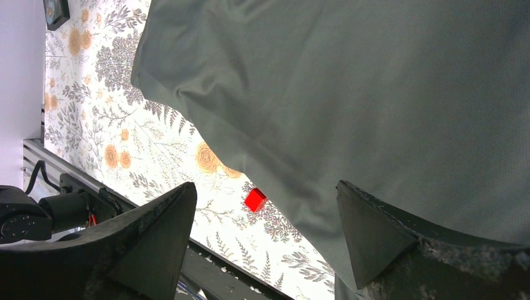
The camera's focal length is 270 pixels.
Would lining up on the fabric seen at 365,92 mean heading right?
yes
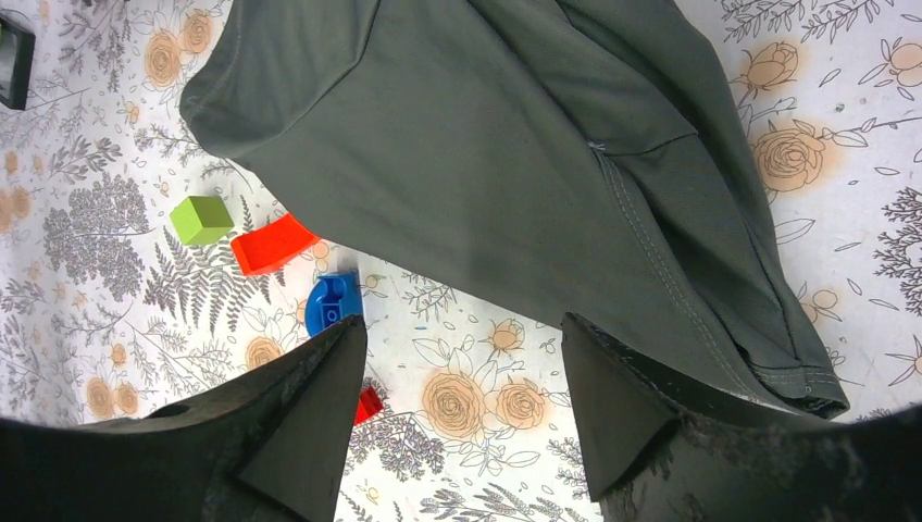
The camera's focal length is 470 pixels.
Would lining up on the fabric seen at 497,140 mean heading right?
yes
